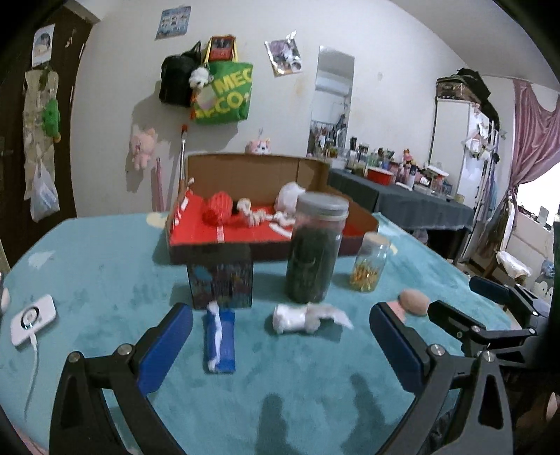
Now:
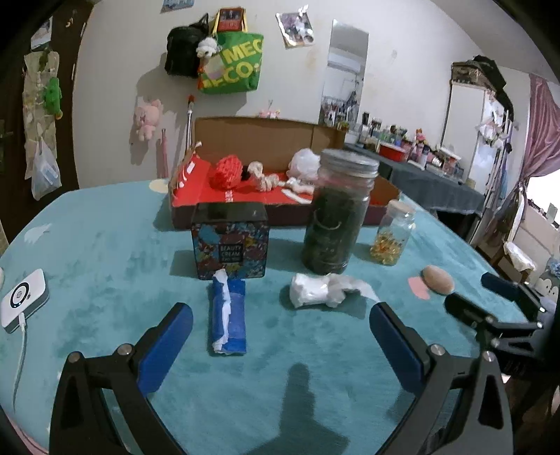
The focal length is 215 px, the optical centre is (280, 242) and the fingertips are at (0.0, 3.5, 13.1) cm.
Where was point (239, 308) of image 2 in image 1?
[229, 334]
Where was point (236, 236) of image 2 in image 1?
[225, 274]
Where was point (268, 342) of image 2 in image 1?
[254, 362]
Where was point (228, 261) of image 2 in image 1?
[219, 294]
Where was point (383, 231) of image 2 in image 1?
[359, 262]
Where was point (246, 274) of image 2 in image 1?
[235, 305]
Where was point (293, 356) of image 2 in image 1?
[276, 374]
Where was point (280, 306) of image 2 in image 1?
[265, 333]
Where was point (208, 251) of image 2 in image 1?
[202, 286]
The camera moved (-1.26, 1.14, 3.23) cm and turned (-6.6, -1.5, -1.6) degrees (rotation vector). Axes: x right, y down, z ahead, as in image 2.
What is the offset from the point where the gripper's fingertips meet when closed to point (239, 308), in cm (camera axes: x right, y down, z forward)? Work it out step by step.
In image 1: (229, 334)
Lens distortion: small
Corrected for the turn = (229, 334) rotated by (6.6, 1.5, 1.6) degrees = (235, 304)
Parallax in x = 235 - 239 = -4 px, too small to triangulate
Estimated depth ≈ 16.5 cm
Right of the camera ≈ -3.3 cm
Down from the camera ≈ 5.3 cm
Offset = (right, down, depth) - fingertips = (-3.3, 5.3, 16.5) - (0.0, 3.5, 13.1) = (-3.3, 1.8, 3.4) cm
If I closed now, would that point be between the fingertips? no
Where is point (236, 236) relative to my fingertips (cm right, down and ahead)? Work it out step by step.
In image 1: (225, 274)
Lens distortion: too large to triangulate
Estimated depth ≈ 18.1 cm
Right of the camera = (x - centre x) × depth / focal length = (236 - 280) × 18.1 / 215 = -3.7 cm
Down from the camera = (y - centre y) × depth / focal length = (236 - 242) × 18.1 / 215 = -0.5 cm
Offset = (right, down, depth) - fingertips = (-3.7, -0.5, 18.1) - (0.0, 3.5, 13.1) = (-3.7, -4.0, 5.0) cm
If I closed now, would that point be between the fingertips? no
